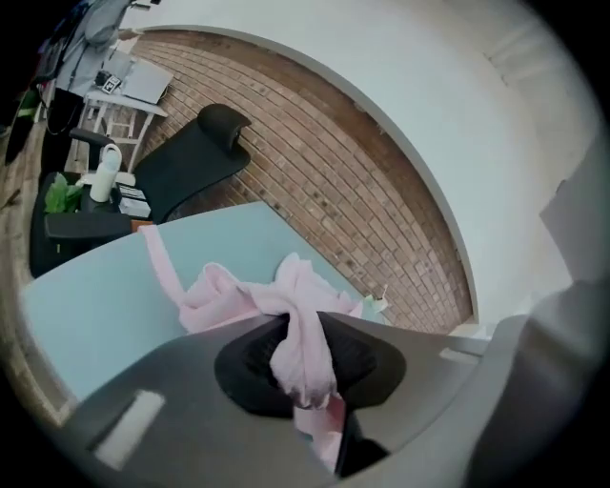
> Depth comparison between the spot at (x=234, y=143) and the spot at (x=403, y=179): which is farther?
the spot at (x=403, y=179)
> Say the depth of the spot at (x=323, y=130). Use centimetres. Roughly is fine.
58cm
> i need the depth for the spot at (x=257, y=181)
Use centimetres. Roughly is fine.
69cm
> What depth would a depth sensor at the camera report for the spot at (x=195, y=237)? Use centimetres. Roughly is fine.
26cm
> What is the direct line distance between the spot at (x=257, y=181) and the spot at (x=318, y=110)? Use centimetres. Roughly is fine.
47cm
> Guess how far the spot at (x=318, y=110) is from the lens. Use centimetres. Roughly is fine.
55cm
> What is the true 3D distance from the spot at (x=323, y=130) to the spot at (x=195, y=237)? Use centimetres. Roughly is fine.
70cm
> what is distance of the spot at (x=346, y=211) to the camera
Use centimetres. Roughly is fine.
70cm
